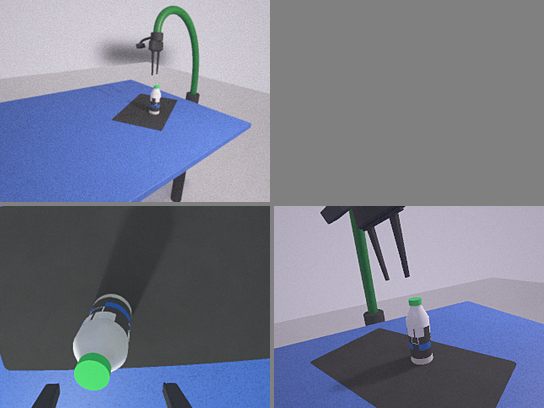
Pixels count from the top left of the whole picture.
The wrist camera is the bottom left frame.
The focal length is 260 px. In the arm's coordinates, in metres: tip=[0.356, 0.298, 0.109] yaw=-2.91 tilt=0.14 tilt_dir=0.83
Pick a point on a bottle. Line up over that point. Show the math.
Bottle: at (102, 342)
Where the gripper would land: (128, 295)
Error right in the image ~ -0.017 m
Error up in the image ~ -0.007 m
Image right, in the arm's axes = (cos(yaw), sin(yaw)) = (cos(-2.91), sin(-2.91)) = (-0.973, -0.230)
Image up, in the arm's axes = (-sin(yaw), cos(yaw)) = (0.230, -0.973)
Move = error right * image right + error up * image up = -0.017 * (-0.973, -0.230) + (-0.007) * (0.230, -0.973) = (0.015, 0.011) m
Goal = tip + move = (0.356, 0.298) + (0.015, 0.011) = (0.371, 0.309) m
Distance to move = sqrt(0.015**2 + 0.011**2) = 0.019 m
Lined up already (within 0.02 m)? 0.019 < 0.02, so yes
